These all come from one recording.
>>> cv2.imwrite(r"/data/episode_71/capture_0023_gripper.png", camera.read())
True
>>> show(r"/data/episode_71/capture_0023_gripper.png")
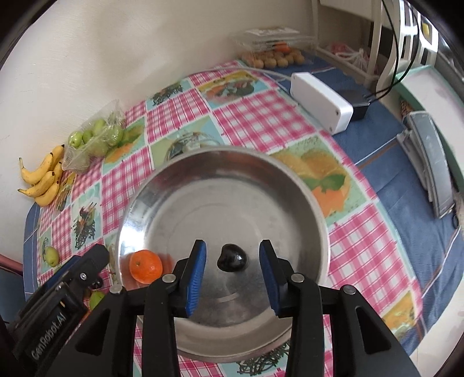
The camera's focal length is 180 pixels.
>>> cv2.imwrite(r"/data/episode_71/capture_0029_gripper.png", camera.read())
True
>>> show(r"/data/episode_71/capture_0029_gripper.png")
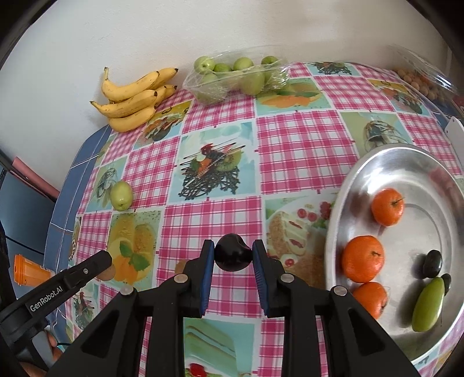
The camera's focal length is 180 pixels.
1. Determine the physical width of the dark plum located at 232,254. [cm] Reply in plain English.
Around 2.5 centimetres across.
